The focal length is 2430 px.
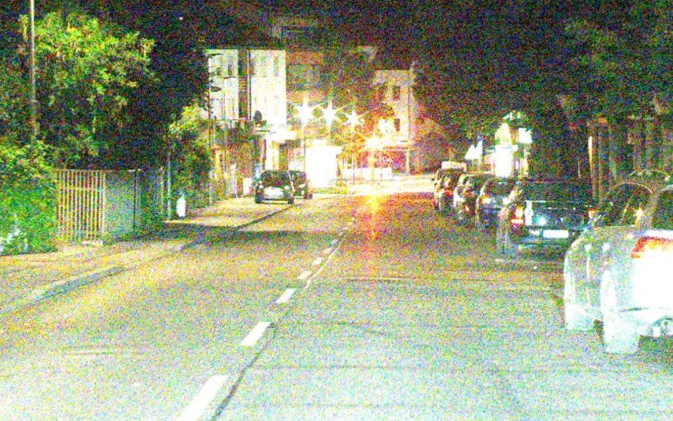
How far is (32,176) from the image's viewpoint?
43.8 meters

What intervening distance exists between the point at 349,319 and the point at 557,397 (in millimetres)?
7715

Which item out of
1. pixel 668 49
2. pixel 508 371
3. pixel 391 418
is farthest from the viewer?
pixel 668 49

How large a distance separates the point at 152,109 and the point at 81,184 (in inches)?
619

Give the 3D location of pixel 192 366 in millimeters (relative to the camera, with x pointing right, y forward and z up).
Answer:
(-1073, 18203, -1157)

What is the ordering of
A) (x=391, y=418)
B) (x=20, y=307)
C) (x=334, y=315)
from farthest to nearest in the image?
1. (x=20, y=307)
2. (x=334, y=315)
3. (x=391, y=418)

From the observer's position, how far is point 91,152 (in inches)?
1923

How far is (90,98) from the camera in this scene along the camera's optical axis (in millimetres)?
48429

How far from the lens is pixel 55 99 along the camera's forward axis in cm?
4938

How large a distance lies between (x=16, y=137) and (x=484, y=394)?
28966mm

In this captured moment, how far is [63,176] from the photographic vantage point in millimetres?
43817

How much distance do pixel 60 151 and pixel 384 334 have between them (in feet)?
76.7

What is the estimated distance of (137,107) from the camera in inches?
1946

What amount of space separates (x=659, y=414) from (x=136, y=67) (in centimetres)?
3462

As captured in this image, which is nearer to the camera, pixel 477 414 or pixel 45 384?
pixel 477 414

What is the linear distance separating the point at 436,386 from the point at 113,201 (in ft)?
106

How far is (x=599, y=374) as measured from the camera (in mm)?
17653

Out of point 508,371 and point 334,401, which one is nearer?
point 334,401

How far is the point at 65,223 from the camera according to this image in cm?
4394

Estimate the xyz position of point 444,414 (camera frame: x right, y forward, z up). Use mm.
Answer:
(655, 14726, -1224)

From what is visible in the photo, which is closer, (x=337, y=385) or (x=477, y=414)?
(x=477, y=414)

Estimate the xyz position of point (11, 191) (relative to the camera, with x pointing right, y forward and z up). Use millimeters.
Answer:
(-5830, 43821, 340)

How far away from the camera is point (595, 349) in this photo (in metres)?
19.8
